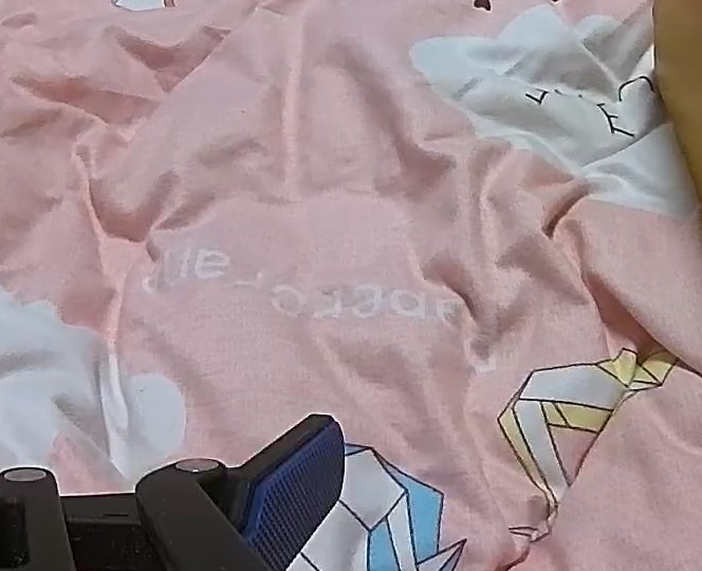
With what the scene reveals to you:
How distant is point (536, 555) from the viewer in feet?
0.824

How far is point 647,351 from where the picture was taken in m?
0.283

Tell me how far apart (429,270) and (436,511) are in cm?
10.5

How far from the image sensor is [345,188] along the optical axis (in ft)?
1.176

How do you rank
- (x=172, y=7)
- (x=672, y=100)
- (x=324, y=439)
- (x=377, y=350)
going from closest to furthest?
(x=324, y=439) → (x=377, y=350) → (x=672, y=100) → (x=172, y=7)

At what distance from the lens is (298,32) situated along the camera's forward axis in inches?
16.62

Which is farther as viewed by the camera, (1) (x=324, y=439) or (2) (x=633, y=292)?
(2) (x=633, y=292)

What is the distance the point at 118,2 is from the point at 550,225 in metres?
0.342

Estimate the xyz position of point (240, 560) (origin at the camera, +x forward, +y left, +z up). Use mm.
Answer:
(82, 13, -29)

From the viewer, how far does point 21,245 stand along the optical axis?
0.326 meters

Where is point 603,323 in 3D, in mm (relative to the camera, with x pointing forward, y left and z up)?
(294, -97, -15)

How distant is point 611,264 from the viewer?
302mm

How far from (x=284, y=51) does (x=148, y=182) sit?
0.356ft

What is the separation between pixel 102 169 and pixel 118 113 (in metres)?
0.050

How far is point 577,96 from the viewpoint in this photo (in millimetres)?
386

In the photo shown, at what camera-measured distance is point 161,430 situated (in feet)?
0.958

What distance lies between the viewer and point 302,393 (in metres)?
0.292

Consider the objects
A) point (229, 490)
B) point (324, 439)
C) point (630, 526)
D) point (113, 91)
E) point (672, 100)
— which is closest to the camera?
point (229, 490)

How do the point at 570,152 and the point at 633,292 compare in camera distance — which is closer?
the point at 633,292

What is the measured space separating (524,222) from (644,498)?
0.409 feet

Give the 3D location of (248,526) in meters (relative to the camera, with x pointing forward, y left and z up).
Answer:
(0.105, 0.015, -0.033)

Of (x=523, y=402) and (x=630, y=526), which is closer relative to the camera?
(x=630, y=526)

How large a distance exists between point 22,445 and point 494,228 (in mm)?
203
